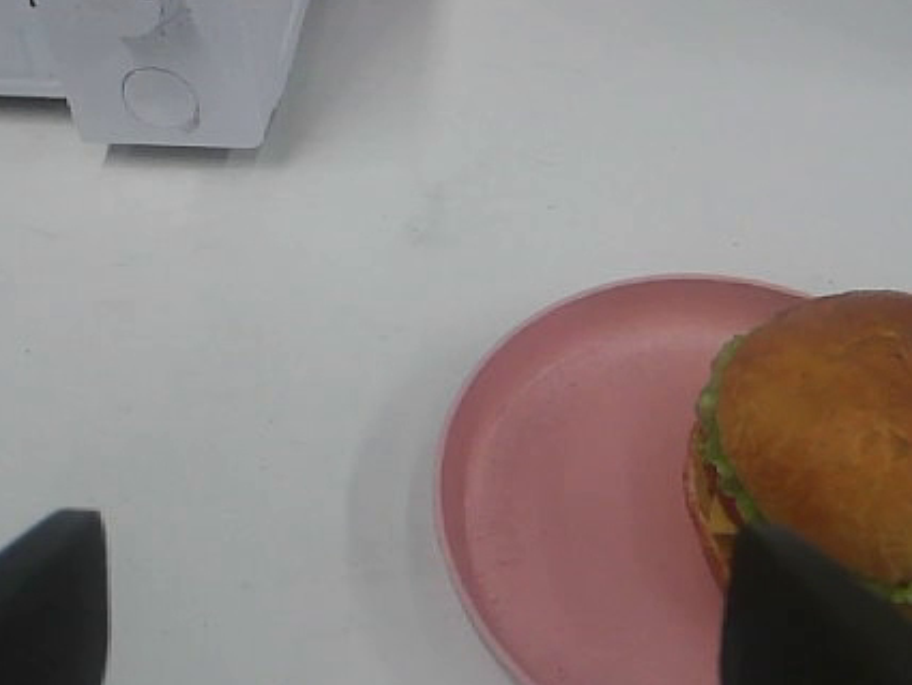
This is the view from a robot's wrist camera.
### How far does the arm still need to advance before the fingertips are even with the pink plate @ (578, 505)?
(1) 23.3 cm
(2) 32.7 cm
(1)

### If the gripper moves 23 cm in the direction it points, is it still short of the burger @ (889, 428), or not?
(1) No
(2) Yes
(1)

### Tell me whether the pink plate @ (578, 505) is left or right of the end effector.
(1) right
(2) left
(1)

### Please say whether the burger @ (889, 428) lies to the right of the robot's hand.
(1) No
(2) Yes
(2)

